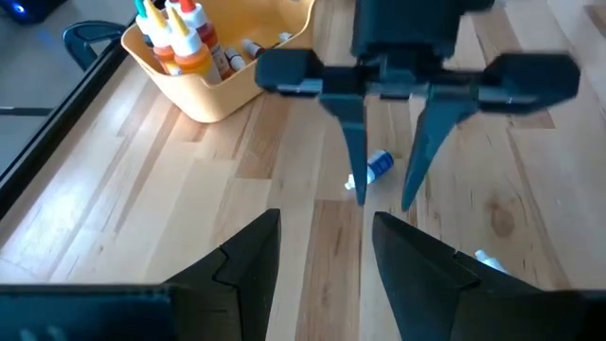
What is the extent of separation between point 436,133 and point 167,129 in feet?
0.977

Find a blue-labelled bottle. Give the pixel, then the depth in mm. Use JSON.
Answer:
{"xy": [376, 166], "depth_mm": 274}

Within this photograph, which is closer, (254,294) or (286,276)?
(254,294)

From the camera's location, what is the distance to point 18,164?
333 millimetres

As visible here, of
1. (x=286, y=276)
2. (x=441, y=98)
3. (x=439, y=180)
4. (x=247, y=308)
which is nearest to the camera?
(x=247, y=308)

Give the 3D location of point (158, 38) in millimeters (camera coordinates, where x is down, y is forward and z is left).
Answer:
(-132, 299, 144)

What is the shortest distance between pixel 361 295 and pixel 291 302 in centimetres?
5.2

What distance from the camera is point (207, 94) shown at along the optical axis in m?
0.310

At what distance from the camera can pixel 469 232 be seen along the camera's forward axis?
0.242m

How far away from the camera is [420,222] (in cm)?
25.3

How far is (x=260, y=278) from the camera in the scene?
0.248 ft

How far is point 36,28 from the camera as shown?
8.530ft

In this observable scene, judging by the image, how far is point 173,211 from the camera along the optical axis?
29.0 centimetres

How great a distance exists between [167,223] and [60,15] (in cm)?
347.6

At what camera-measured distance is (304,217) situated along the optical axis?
0.882 ft

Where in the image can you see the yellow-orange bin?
[222,80]

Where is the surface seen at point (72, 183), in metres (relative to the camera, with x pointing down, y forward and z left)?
(0.011, 0.328, 0.252)

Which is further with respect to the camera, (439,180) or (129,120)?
(129,120)

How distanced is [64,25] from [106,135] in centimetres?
308.8
